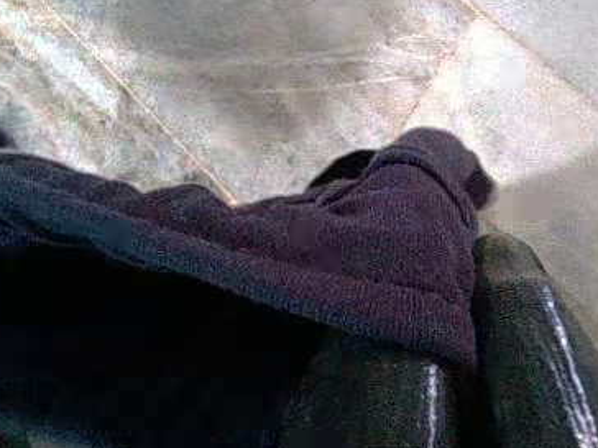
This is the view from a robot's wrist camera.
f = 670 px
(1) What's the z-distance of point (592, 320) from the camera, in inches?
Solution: 26.0 in
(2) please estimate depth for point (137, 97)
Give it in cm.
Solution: 78.3 cm
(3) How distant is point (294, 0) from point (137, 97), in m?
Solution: 0.211 m
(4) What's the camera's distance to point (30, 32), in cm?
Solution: 81.8 cm
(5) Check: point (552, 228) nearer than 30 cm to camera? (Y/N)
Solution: N
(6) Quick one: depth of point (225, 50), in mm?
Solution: 764 mm
